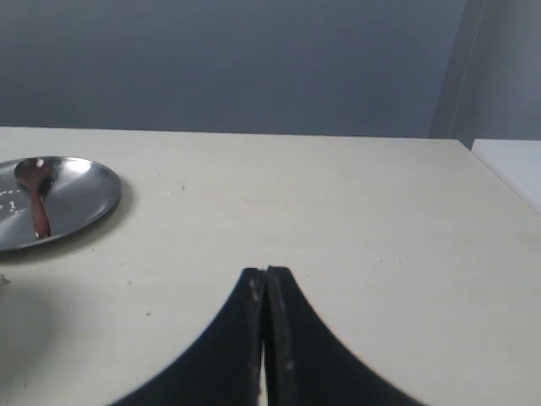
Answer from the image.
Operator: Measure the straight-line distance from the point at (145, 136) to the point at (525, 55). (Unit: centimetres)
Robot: Around 83.7 centimeters.
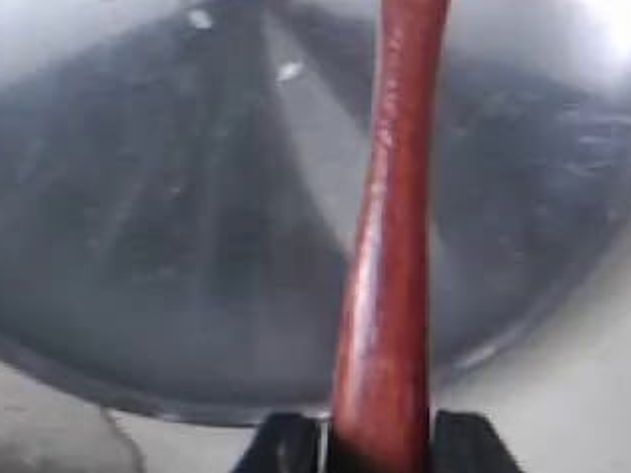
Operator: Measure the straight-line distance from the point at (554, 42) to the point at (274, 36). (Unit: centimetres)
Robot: Around 6.5 centimeters.
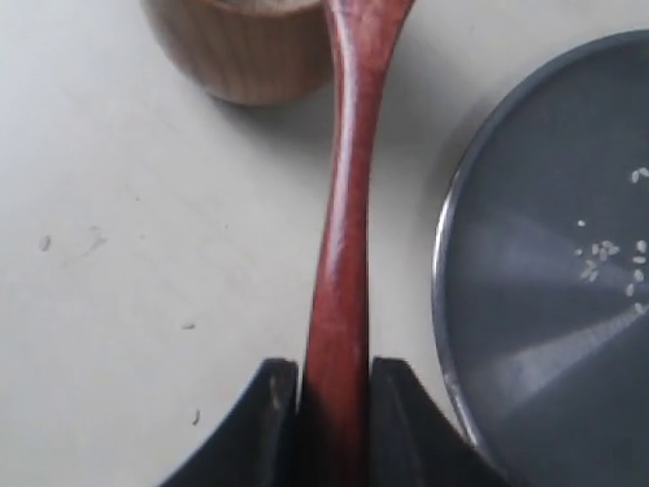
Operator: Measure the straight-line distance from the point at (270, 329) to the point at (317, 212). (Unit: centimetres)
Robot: Around 4.5 centimeters.
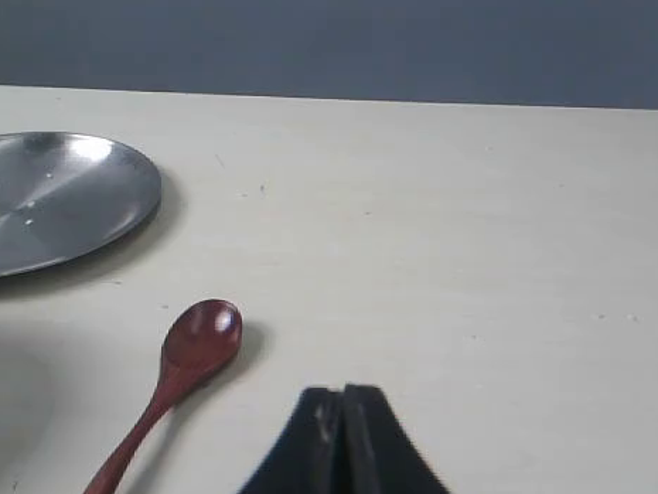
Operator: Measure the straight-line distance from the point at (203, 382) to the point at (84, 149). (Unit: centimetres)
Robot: Around 26.8 centimeters.
